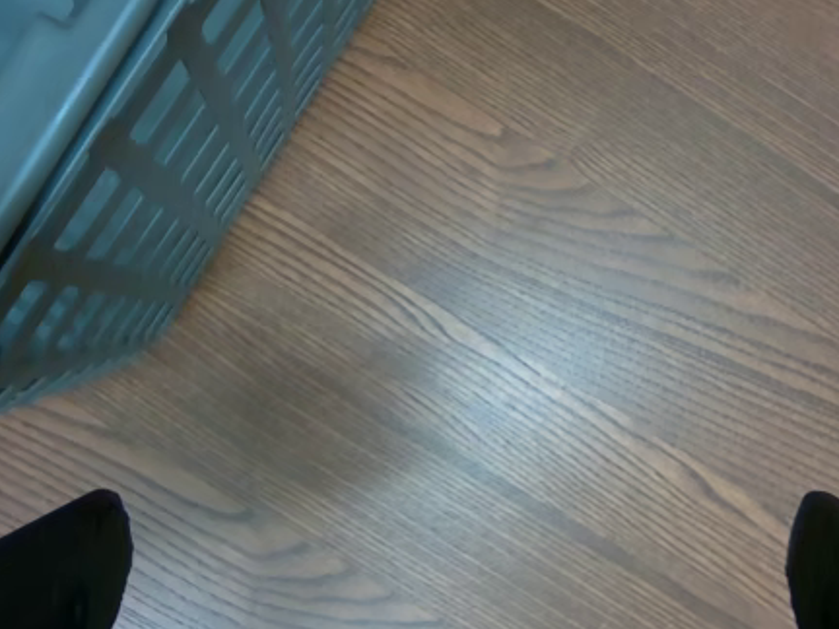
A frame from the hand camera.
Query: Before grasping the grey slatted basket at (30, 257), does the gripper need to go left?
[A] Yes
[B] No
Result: A
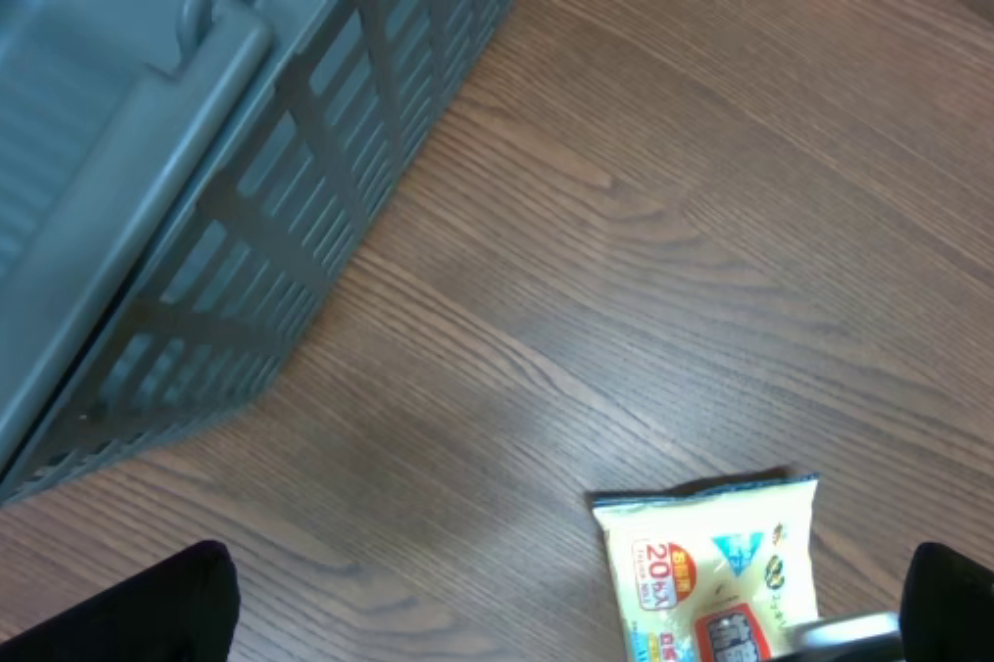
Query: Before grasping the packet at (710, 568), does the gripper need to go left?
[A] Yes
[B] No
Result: B
